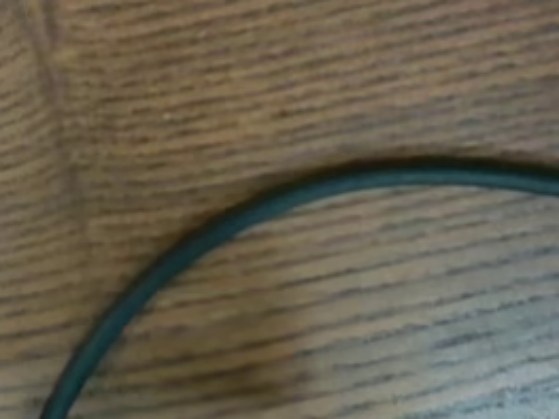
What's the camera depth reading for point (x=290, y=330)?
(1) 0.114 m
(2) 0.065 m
(1) 0.114 m
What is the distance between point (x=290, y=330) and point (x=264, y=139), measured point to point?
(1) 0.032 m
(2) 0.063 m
(1) 0.032 m
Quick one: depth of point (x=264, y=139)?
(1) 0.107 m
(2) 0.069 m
(1) 0.107 m
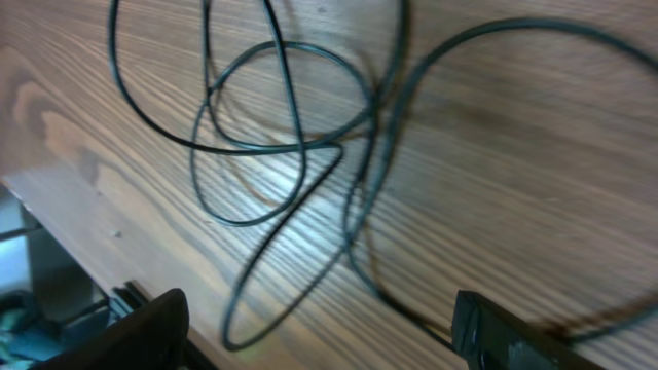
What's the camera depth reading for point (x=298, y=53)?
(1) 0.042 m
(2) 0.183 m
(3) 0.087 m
(2) 0.183 m
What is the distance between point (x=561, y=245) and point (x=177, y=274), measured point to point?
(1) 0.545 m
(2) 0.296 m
(2) 0.296 m
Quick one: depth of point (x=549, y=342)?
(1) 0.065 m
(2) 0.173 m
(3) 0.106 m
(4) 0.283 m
(1) 0.065 m
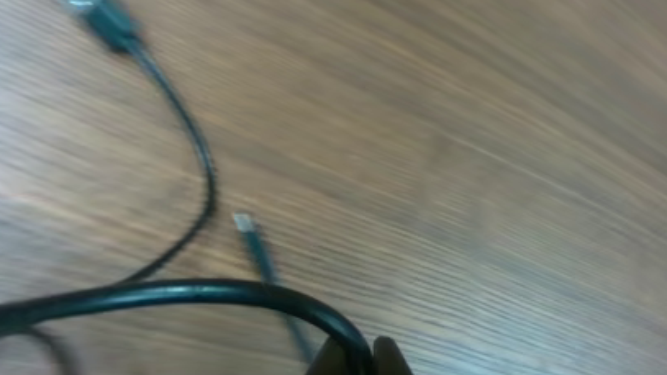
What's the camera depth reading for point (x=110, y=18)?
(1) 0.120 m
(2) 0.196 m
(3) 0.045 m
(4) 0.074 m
(2) 0.196 m
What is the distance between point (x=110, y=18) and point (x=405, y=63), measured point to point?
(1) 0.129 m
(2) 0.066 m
(1) 0.129 m
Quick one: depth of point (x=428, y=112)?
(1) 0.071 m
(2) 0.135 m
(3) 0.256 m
(3) 0.256 m
